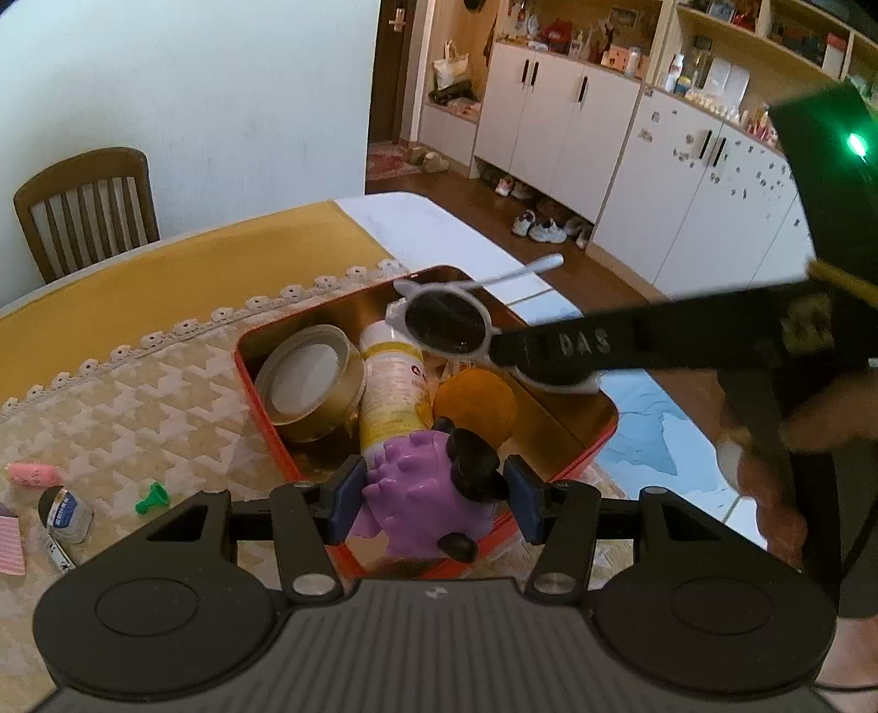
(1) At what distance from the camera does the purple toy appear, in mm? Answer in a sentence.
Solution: The depth of the purple toy is 133 millimetres.
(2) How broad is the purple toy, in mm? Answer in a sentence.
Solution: Edge to edge, the purple toy spans 44 millimetres.
